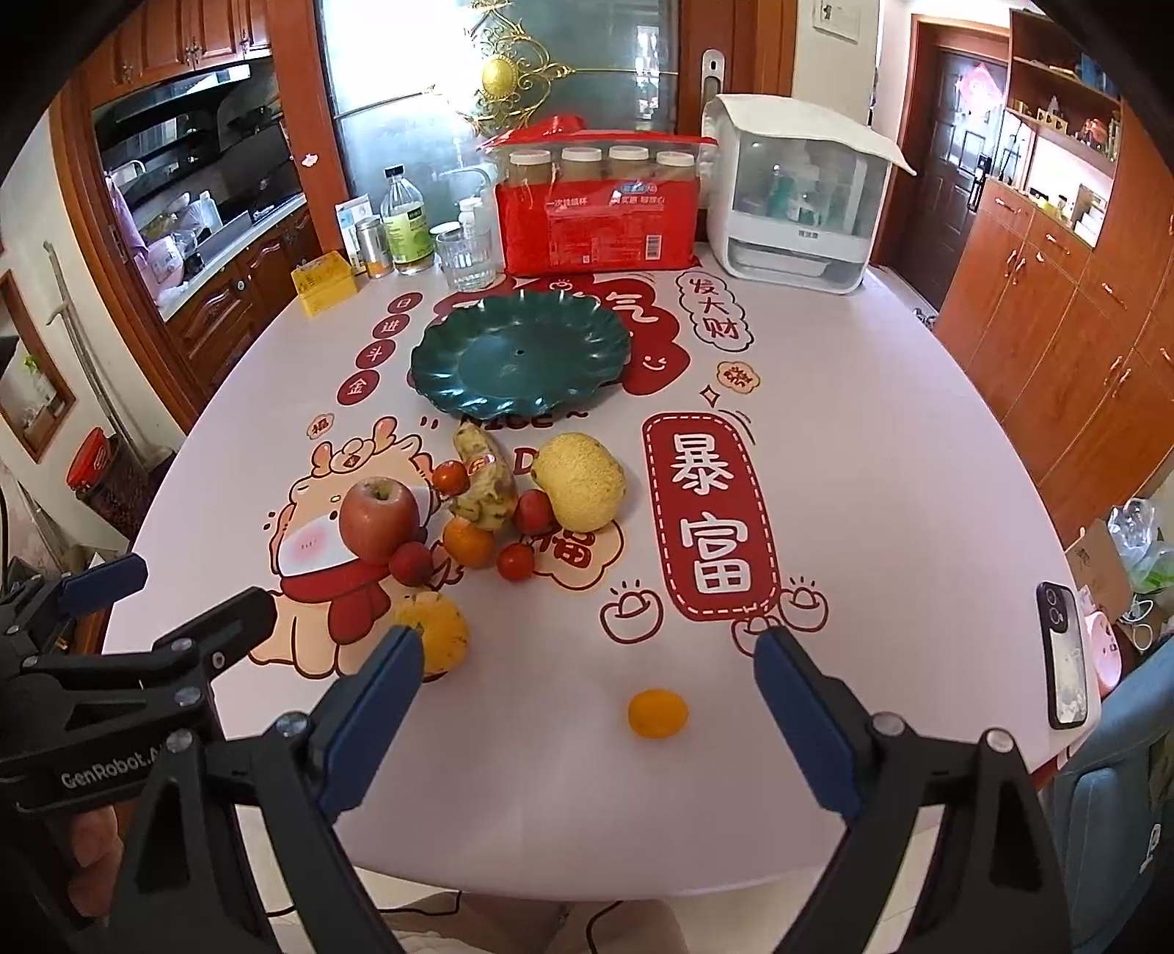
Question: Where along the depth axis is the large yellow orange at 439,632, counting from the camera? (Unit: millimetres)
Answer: 254

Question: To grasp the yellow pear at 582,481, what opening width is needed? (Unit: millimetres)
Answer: 56

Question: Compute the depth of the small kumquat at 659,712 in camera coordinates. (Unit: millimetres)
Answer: 246

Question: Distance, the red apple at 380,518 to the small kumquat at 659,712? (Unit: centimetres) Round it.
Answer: 23

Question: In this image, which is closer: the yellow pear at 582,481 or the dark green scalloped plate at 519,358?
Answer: yellow pear

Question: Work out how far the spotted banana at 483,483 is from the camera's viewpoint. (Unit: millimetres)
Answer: 308

